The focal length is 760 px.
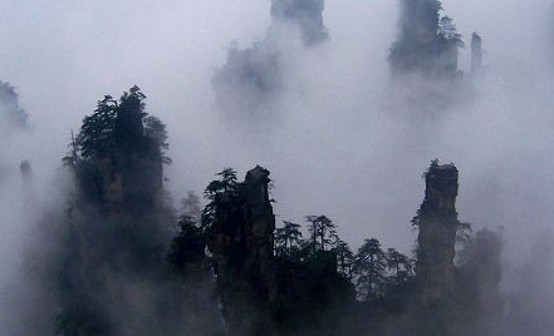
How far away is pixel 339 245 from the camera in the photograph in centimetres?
6654

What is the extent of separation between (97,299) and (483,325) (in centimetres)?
3668

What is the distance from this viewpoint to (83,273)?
78.0m

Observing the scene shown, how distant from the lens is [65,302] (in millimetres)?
79672

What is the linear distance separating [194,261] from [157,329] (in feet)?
36.3

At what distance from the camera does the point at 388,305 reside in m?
64.5

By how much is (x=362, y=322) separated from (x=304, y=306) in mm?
5038

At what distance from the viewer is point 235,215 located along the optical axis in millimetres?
59915

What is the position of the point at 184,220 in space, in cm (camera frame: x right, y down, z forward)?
(-932, 524, 7584)

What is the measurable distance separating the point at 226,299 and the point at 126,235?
71.0 ft

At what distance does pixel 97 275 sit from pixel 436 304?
34357 mm

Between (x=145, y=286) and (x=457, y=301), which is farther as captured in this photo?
(x=145, y=286)

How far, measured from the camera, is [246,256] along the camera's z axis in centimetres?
6044

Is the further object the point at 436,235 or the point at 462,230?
the point at 462,230

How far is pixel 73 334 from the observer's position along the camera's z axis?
74.9m

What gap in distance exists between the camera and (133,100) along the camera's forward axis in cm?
7800

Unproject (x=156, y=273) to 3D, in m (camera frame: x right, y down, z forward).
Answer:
(-11.99, 10.55, 75.27)

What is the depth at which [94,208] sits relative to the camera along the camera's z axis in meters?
78.9

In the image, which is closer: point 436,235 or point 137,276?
point 436,235

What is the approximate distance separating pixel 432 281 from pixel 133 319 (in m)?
29.8

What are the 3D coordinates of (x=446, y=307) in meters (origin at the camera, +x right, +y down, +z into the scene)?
(13.33, 11.02, 60.88)
